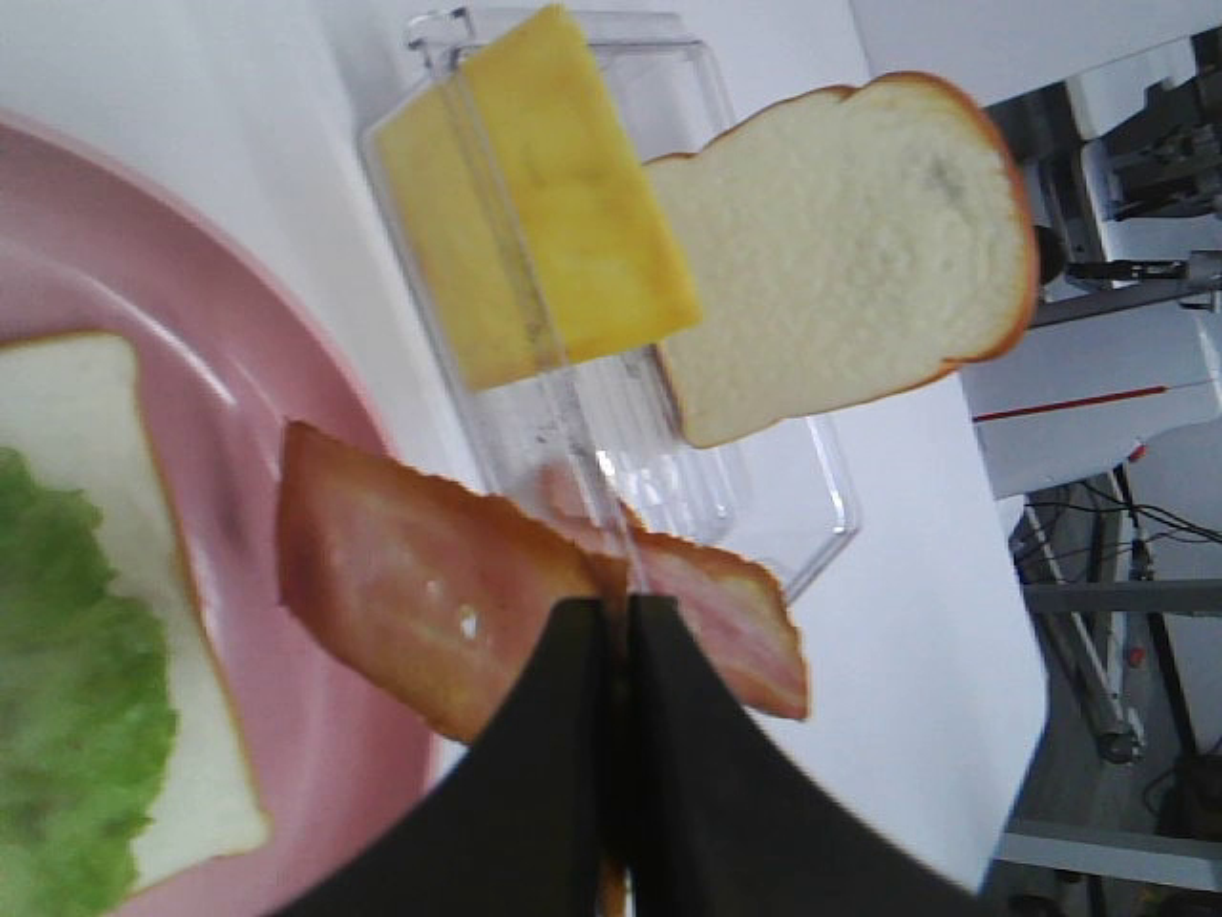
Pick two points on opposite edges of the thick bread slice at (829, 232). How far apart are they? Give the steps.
True span ≈ 10.0 cm
Edges: (791, 100), (876, 395)
Span in pixels = √((876 − 791)² + (395 − 100)²) = 307 px
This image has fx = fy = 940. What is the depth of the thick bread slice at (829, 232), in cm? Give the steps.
Distance = focal length × true span / span in pixels = 940 × 10.0 / 307 = 30.6 cm
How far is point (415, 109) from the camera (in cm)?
25.3
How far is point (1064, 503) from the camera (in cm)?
280.0
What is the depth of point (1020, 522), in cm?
245.3
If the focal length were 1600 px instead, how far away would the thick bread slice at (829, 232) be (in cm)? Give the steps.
Distance = focal length × true span / span in pixels = 1600 × 10.0 / 307 = 52.1 cm
